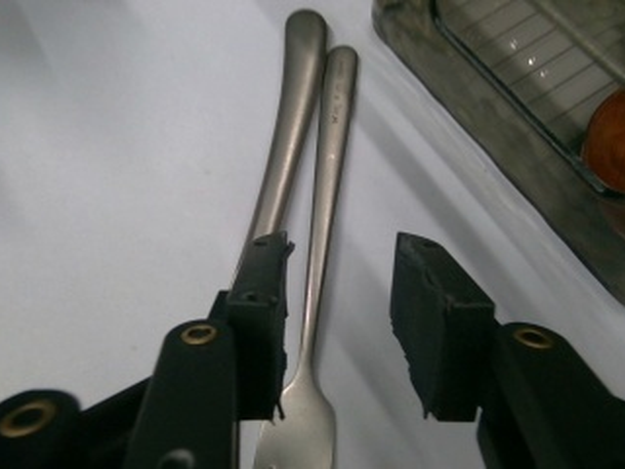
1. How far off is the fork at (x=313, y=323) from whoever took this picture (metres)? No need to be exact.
0.14
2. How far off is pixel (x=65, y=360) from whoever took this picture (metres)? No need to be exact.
0.14
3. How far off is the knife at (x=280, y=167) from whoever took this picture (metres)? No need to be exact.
0.16
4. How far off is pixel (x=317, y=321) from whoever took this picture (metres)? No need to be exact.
0.14
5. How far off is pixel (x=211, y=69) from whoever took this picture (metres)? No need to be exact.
0.18
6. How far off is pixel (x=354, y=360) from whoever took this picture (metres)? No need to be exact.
0.14
